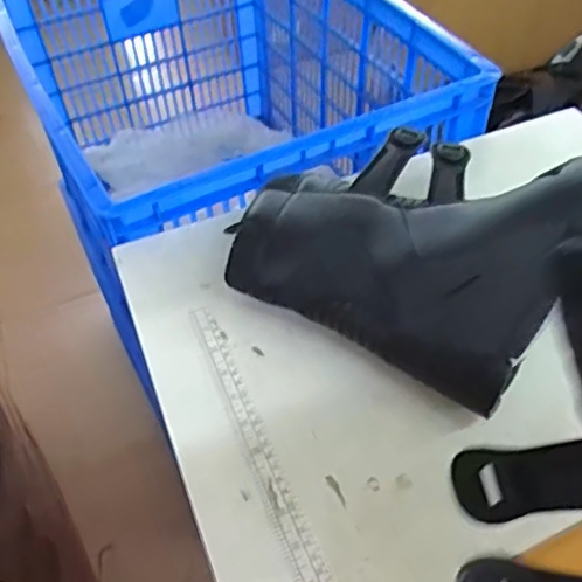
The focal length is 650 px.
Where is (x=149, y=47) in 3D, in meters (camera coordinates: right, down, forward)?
(-0.276, -0.474, 1.266)

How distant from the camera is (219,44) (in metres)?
1.321

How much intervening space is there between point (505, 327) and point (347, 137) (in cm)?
33.0

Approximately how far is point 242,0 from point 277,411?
39.31 inches

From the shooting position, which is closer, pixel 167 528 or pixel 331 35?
pixel 331 35

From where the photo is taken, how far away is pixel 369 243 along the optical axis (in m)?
0.554

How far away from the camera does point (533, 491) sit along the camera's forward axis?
29.9 centimetres

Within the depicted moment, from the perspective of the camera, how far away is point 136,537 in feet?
4.194

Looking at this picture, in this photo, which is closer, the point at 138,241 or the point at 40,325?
the point at 138,241

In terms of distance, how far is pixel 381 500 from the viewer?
1.525ft

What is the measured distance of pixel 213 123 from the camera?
1421mm

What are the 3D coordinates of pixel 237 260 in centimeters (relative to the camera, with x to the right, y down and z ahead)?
(-4.5, -2.6, 55.4)

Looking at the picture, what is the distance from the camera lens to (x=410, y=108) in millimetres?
738

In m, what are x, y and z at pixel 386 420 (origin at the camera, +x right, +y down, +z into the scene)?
(0.073, 0.099, 0.499)

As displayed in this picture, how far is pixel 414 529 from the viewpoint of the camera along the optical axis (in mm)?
442

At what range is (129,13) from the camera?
3.930ft

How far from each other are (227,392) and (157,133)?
0.964 metres

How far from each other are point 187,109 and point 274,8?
10.99 inches

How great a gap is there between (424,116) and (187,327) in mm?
374

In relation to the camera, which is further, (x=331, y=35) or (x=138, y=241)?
(x=331, y=35)

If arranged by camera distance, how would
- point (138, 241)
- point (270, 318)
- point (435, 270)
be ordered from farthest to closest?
point (138, 241), point (270, 318), point (435, 270)

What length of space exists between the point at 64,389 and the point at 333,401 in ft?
4.780

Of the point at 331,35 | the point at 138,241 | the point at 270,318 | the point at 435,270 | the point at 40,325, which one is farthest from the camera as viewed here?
the point at 40,325
